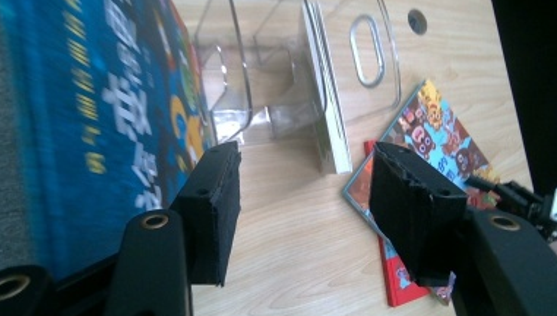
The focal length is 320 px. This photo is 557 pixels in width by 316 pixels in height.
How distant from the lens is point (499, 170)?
629mm

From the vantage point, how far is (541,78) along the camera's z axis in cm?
116.8

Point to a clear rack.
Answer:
(287, 53)

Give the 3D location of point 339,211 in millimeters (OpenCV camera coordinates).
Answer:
(87, 76, 450)

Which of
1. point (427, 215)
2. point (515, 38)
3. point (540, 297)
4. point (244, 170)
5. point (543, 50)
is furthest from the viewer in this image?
point (515, 38)

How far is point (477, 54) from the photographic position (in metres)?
0.65

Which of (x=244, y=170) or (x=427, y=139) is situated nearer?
(x=244, y=170)

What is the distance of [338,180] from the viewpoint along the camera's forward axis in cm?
45.6

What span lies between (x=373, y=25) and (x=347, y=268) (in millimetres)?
313

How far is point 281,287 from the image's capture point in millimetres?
396

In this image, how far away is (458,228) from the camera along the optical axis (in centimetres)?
7.3

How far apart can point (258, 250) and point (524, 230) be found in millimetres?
347

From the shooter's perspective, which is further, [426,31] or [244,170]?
[426,31]

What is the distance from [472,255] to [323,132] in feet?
0.92

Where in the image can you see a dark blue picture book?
(113,97)

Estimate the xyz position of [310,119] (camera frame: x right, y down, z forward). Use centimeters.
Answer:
(3.3, -4.0, 33.2)

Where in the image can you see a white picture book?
(326, 97)

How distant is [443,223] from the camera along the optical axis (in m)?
0.07

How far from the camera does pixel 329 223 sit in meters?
0.44

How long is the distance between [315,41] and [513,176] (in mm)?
576
